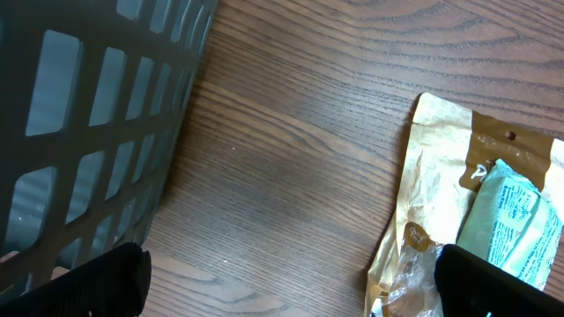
**Question:** What horizontal direction in the frame should the tan snack bag at pixel x=461, y=139 be shifted so that it lines up with the gripper?
**Answer:** Left.

**Question:** Should the gripper move to the right or to the left in order to line up with the teal packet at pixel x=509, y=234?
**Answer:** Right.

**Question:** Is a 30 cm forward movement of the gripper going to overshoot the tan snack bag at pixel x=461, y=139 with the fingertips? (yes/no)
**Answer:** Yes.

**Question:** In the direction the gripper is pointing, would moving 10 cm leave the fingertips short of the teal packet at pixel x=509, y=234? (yes/no)
**Answer:** No.

